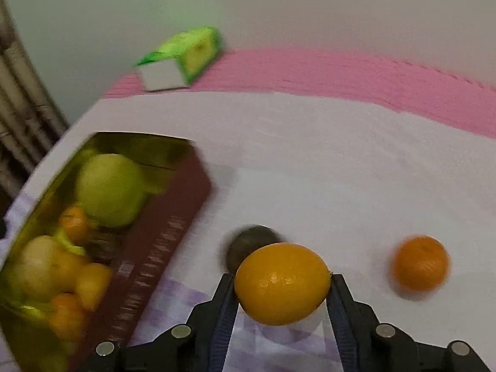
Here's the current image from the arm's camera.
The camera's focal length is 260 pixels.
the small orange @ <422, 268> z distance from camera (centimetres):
14
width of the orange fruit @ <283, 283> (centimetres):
4
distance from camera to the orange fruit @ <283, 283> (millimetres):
93
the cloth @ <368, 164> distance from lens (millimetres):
219
